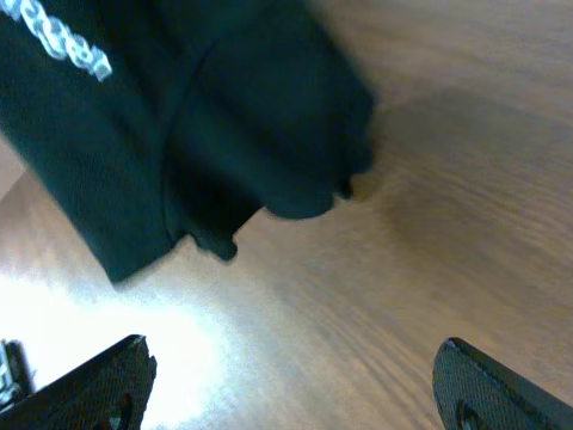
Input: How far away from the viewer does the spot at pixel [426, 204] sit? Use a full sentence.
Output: In camera coordinates, the spot at pixel [426, 204] has a depth of 35 cm.
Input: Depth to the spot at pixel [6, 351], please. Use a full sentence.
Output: From the lens, the spot at pixel [6, 351] is about 53 cm away.
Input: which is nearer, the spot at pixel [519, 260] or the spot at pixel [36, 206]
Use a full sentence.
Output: Between the spot at pixel [519, 260] and the spot at pixel [36, 206], the one that comes first in depth is the spot at pixel [519, 260].
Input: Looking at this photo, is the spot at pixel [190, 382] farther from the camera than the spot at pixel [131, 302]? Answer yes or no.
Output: No.
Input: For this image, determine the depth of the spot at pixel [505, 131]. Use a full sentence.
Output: The distance between the lens and the spot at pixel [505, 131] is 35 cm.
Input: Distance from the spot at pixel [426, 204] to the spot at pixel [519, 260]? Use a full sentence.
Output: The direct distance between the spot at pixel [519, 260] and the spot at pixel [426, 204] works out to 9 cm.
